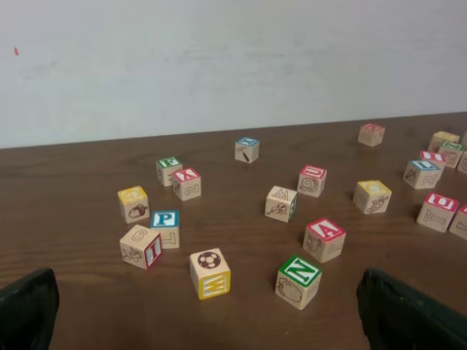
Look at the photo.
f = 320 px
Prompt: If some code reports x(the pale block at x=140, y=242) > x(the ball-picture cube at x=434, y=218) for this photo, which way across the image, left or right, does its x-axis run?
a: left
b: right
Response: a: left

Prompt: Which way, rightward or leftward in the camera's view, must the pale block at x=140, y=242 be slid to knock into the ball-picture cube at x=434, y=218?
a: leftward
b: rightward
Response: b: rightward

